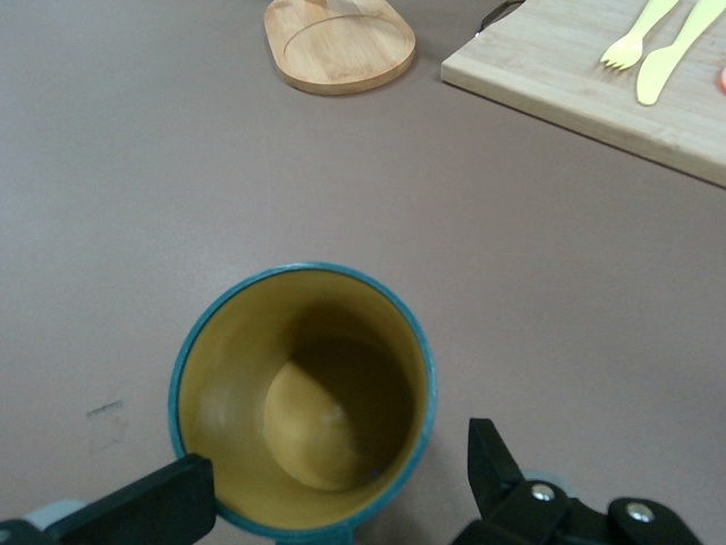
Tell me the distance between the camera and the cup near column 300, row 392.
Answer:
21.0 cm.
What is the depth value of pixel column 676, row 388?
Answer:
22.0 cm.
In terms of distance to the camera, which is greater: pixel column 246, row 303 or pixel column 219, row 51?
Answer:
Pixel column 219, row 51.
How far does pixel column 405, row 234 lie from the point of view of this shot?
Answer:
29.5 cm.
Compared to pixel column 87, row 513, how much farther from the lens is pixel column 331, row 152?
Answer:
25.3 cm.
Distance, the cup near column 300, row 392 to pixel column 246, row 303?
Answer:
6.1 cm.
